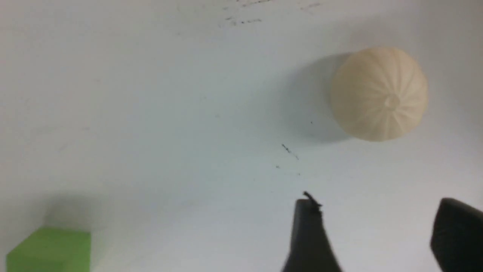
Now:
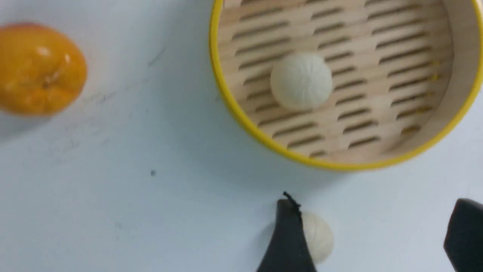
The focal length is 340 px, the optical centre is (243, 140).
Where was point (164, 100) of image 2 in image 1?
out of view
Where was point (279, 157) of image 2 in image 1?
out of view
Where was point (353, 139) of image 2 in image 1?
out of view
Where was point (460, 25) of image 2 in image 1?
out of view
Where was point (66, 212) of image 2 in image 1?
[225, 101]
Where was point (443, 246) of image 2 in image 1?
on the gripper
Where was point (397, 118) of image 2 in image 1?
out of view
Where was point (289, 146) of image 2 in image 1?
out of view
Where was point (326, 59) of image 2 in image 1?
out of view
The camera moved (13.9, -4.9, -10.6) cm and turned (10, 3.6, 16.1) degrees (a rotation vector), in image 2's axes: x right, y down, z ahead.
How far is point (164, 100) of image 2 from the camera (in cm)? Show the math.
In image 1: out of view, so can't triangulate
Estimated depth ≈ 32.2 cm
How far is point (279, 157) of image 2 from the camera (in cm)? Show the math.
In image 1: out of view, so can't triangulate
Estimated depth ≈ 32.7 cm
